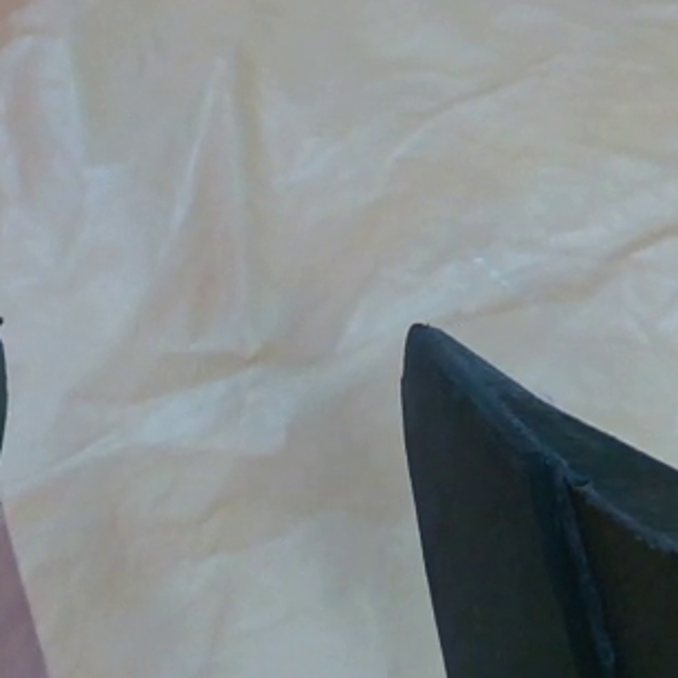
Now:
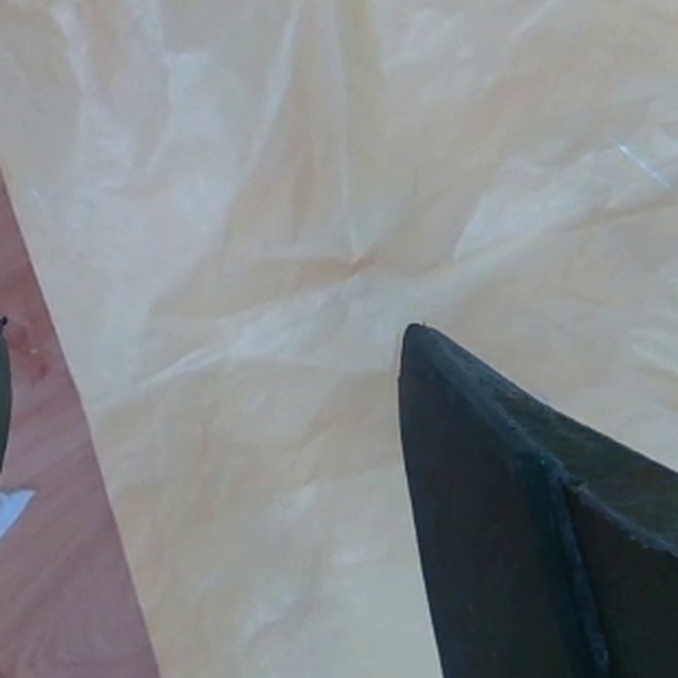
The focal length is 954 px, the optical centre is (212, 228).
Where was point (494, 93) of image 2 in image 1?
[370, 211]
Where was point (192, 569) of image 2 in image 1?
[101, 642]
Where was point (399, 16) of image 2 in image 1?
[290, 142]
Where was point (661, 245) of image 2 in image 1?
[510, 342]
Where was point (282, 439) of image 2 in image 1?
[186, 517]
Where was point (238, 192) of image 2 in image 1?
[147, 292]
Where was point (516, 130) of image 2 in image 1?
[389, 243]
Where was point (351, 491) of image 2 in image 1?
[248, 564]
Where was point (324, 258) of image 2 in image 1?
[224, 353]
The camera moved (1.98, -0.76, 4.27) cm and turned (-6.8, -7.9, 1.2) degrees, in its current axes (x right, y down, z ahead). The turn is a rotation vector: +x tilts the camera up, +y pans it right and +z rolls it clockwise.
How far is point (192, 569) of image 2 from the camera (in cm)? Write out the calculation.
Match in image 1: (101, 642)
Lens distortion: small
With the camera's turn undone = (101, 642) rotated by (6.8, 7.9, -1.2) degrees = (242, 512)
Parallax in y = 512 - 569 = -57 px
Pixels from centre = 512 - 228 = 284 px
Depth = (focal length * move down - pixels from centre * move ahead) / parallax = (954 * (-0.76) - 284 * 4.27) / (-57) = (-725.04 - 1212.68) / (-57) = -1937.72 / (-57) = 34.0 cm
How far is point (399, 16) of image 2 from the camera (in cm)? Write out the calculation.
Match in image 1: (290, 142)
Lens distortion: small
With the camera's turn undone = (290, 142) rotated by (6.8, 7.9, -1.2) degrees = (425, 20)
Parallax in x = 425 - 399 = 26 px
Pixels from centre = 425 - 212 = 213 px
Depth = (focal length * move right - pixels from centre * move ahead) / parallax = (954 * 1.98 - 213 * 4.27) / 26 = (1888.92 - 909.51) / 26 = 979.41 / 26 = 37.7 cm
